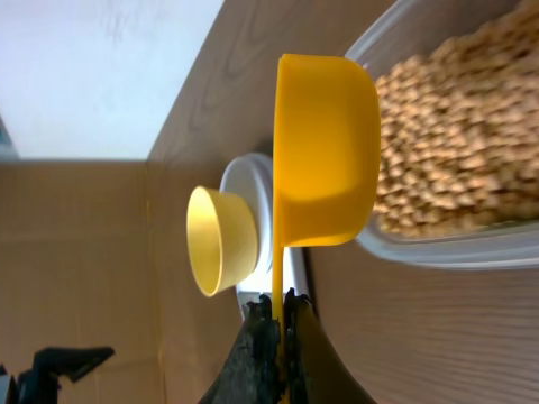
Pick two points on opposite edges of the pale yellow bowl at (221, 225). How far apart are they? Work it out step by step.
Physical span: about 9.7 cm
Opposite edges: (217, 191), (226, 286)
Apparent span = sqrt((226 - 217)^2 + (286 - 191)^2) = 95 px
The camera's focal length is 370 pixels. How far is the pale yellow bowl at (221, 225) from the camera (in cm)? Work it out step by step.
Distance = focal length * physical span / apparent span = 370 * 9.7 / 95 = 37.8 cm
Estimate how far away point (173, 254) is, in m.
0.897
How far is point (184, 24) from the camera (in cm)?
57.5
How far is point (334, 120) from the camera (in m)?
0.099
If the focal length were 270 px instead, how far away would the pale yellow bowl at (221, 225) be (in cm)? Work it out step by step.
Distance = focal length * physical span / apparent span = 270 * 9.7 / 95 = 27.6 cm
